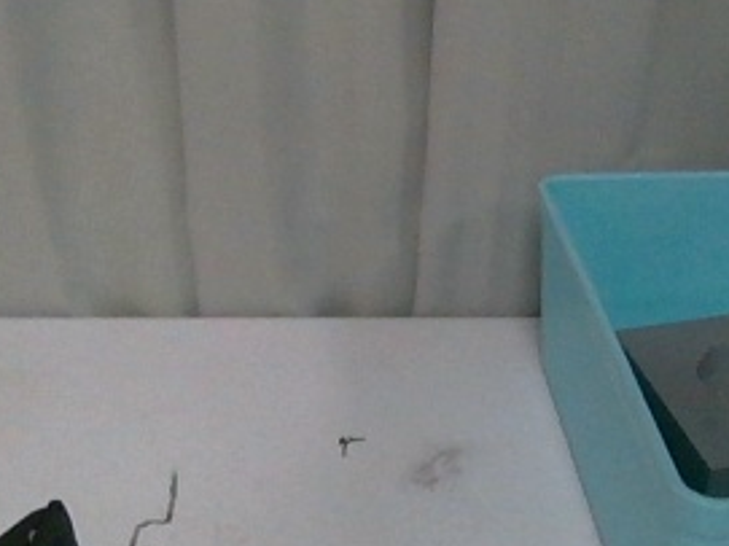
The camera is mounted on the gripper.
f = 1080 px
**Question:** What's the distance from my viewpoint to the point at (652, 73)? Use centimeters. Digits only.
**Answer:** 52.9

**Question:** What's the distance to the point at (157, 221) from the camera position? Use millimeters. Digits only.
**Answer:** 568

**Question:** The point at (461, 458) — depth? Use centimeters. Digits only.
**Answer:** 49.9

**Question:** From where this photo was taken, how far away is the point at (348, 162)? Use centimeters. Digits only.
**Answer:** 54.5

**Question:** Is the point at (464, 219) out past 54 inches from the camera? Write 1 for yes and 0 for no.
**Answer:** 0

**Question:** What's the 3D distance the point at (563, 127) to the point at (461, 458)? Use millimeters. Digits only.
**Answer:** 169

